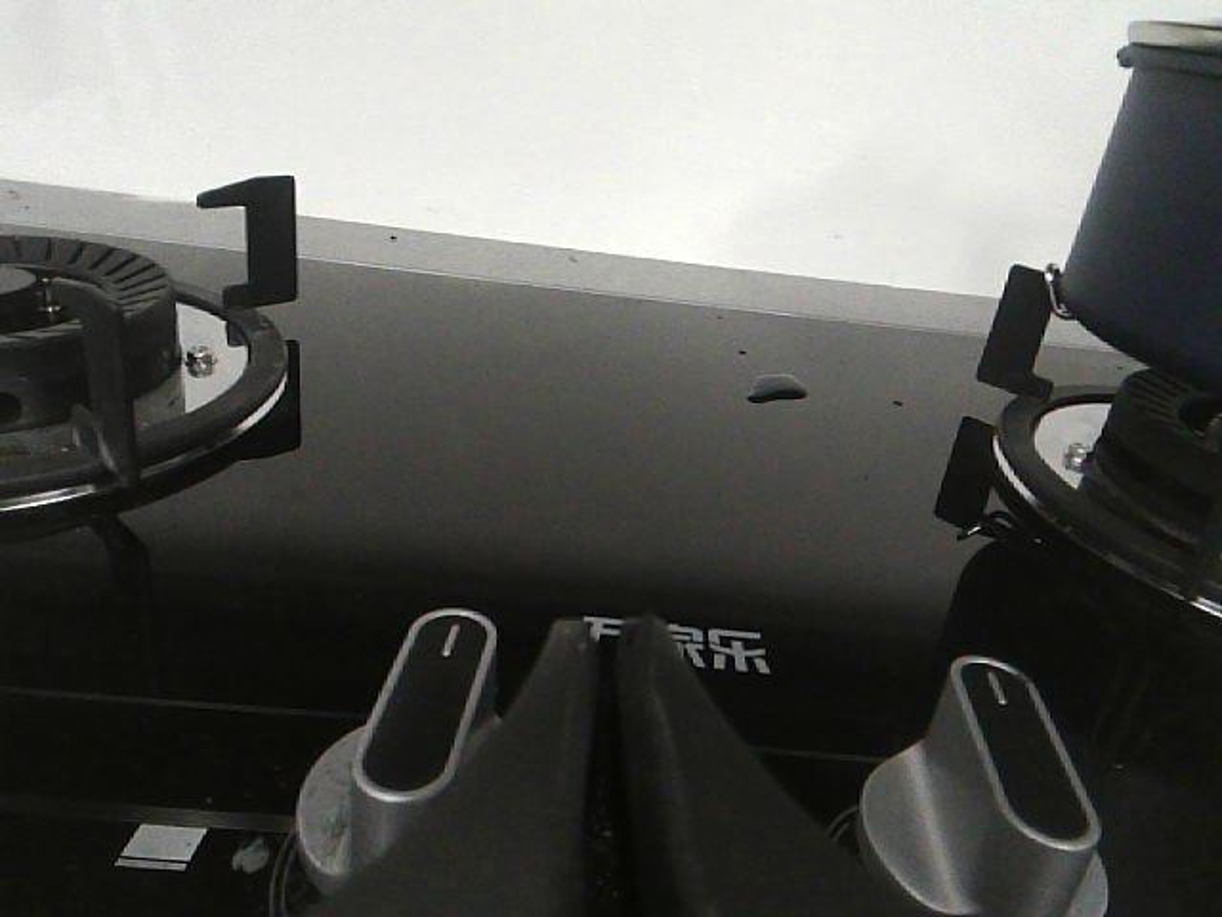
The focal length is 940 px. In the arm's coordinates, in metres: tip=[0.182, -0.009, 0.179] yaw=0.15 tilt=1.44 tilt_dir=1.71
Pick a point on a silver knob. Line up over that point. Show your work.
Silver knob: pixel (424, 717)
Where the gripper would land: below the image
Error right in the image ≈ -0.025 m
Error up in the image ≈ 0.022 m
Image right, in the arm's axes = (cos(yaw), sin(yaw)) = (cos(0.15), sin(0.15)) = (0.989, 0.149)
Image up, in the arm's axes = (-sin(yaw), cos(yaw)) = (-0.149, 0.989)
Move = error right × image right + error up × image up = -0.025 × (0.989, 0.149) + 0.022 × (-0.149, 0.989) = (-0.028, 0.018) m
Target = tip + move = (0.182, -0.009) + (-0.028, 0.018) = (0.154, 0.009) m
Length of the move = √((-0.028)² + 0.018²) = 0.033 m
Already lined up (within 0.02 m)? 0.033 ≥ 0.02, so no
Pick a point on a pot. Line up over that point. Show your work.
Pot: pixel (1156, 201)
Where the gripper would land: below the image
Error right in the image ≈ 0.157 m
Error up in the image ≈ 0.186 m
Image right, in the arm's axes = (cos(yaw), sin(yaw)) = (cos(0.15), sin(0.15)) = (0.989, 0.149)
Image up, in the arm's axes = (-sin(yaw), cos(yaw)) = (-0.149, 0.989)
Move = error right × image right + error up × image up = 0.157 × (0.989, 0.149) + 0.186 × (-0.149, 0.989) = (0.128, 0.207) m
Target = tip + move = (0.182, -0.009) + (0.128, 0.207) = (0.310, 0.198) m
Length of the move = √(0.128² + 0.207²) = 0.243 m
Already lined up (within 0.02 m)? 0.243 ≥ 0.02, so no
